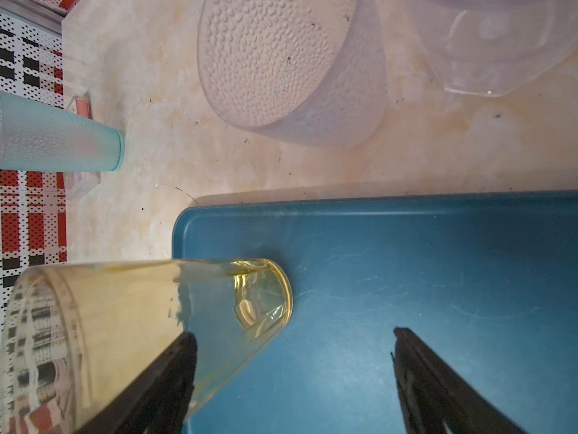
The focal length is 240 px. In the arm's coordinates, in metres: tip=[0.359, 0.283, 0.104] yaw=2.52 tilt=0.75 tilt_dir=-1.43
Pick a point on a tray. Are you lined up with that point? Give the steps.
Tray: at (505, 276)
Spot straight below the gripper: (362, 297)
Gap right in the image ≈ 0.077 m
Gap up in the image ≈ 0.021 m
Image right, in the arm's axes = (cos(yaw), sin(yaw)) = (cos(2.52), sin(2.52)) = (-0.813, 0.582)
Image up, in the arm's axes = (-sin(yaw), cos(yaw)) = (-0.582, -0.813)
Move = gap right * image right + gap up * image up = 0.077 * (-0.813, 0.582) + 0.021 * (-0.582, -0.813) = (-0.075, 0.028) m
New position = tip + move = (0.359, 0.283) + (-0.075, 0.028) = (0.284, 0.311) m
Distance to move = sqrt((-0.075)^2 + 0.028^2) = 0.080 m
Lined up (within 0.02 m)? 0.080 >= 0.02, so no
